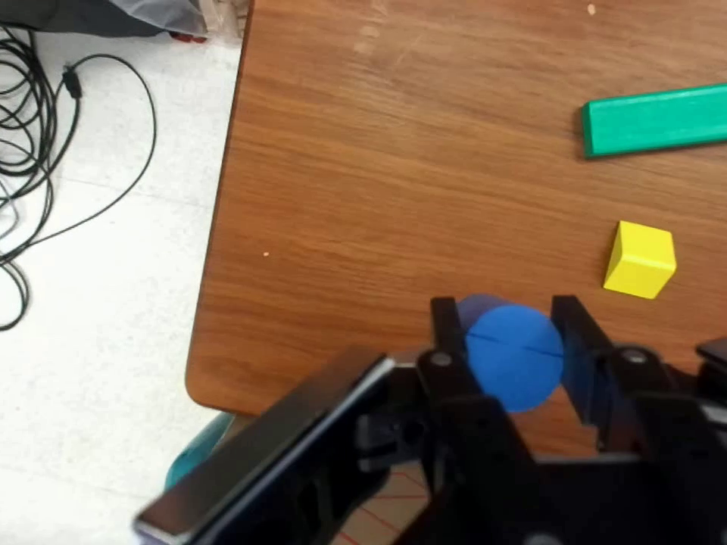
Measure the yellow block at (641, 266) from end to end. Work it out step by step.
True size ≈ 4.0 cm
Endpoints: (635, 294), (651, 227)
Size in pixels = √((651 - 635)² + (294 - 227)²) = 69 px
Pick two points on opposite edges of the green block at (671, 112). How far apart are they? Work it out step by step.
True size ≈ 2.9 cm
Endpoints: (669, 91), (676, 146)
Size in pixels = √((676 - 669)² + (146 - 91)²) = 55 px
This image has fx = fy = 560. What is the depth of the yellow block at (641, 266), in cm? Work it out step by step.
Depth = focal length · true size / size in pixels = 560 · 4.0 / 69 = 32.5 cm
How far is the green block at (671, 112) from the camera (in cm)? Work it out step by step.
Depth = focal length · true size / size in pixels = 560 · 2.9 / 55 = 29.5 cm
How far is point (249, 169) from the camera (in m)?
0.323
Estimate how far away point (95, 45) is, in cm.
108.7
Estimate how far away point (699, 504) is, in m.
0.076
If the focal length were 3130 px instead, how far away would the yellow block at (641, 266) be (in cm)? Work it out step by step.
Depth = focal length · true size / size in pixels = 3130 · 4.0 / 69 = 181.4 cm
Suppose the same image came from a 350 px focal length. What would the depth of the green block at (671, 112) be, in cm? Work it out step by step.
Depth = focal length · true size / size in pixels = 350 · 2.9 / 55 = 18.5 cm
